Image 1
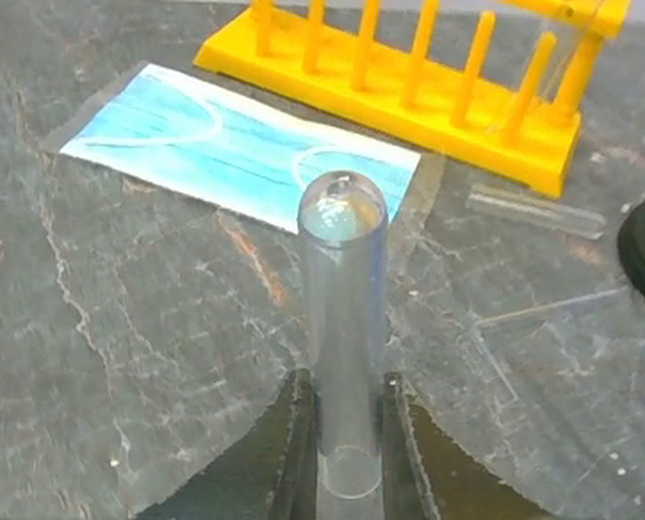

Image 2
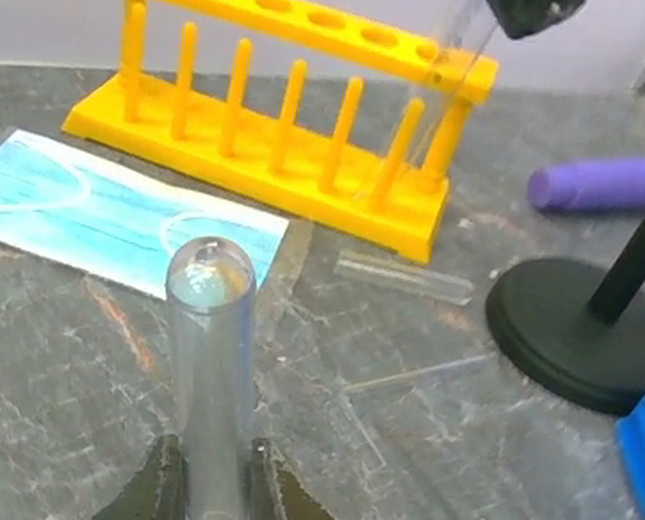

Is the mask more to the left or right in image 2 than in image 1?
Left
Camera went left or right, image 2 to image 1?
Left
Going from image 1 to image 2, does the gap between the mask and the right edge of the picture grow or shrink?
Grow
